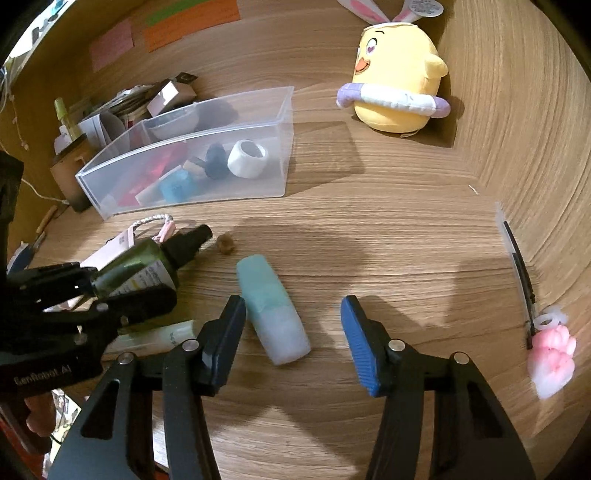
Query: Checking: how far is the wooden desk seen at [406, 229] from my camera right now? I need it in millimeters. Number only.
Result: 162
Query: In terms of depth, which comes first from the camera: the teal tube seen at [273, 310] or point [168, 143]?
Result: teal tube seen at [273, 310]
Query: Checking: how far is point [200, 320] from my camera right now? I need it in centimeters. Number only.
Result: 13.2
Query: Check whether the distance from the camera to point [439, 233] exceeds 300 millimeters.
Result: no
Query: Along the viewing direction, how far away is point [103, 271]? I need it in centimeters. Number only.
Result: 10.3
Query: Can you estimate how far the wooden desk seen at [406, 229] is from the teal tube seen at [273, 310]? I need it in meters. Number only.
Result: 0.119
